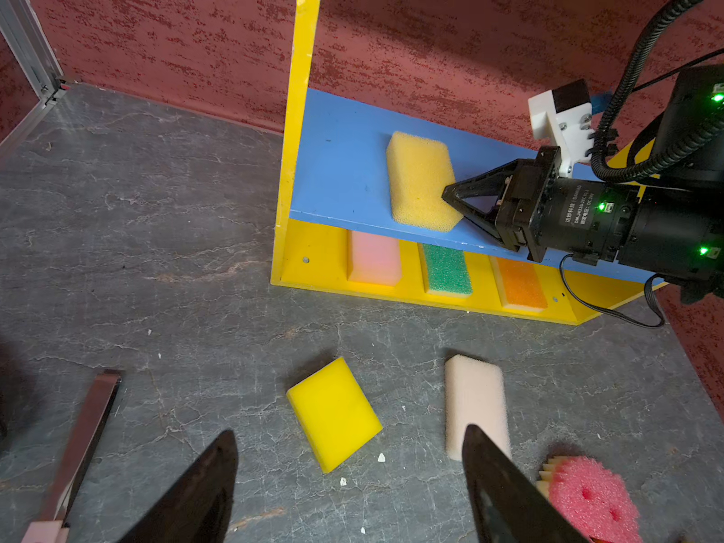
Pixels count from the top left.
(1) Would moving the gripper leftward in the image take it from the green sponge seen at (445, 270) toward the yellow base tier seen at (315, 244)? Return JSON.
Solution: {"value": "yes"}
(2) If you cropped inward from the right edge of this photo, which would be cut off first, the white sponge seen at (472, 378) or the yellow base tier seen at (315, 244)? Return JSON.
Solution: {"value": "the white sponge"}
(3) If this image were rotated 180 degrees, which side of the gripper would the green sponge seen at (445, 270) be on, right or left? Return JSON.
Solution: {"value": "left"}
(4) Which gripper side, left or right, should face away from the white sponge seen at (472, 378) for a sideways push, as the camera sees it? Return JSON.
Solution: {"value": "left"}
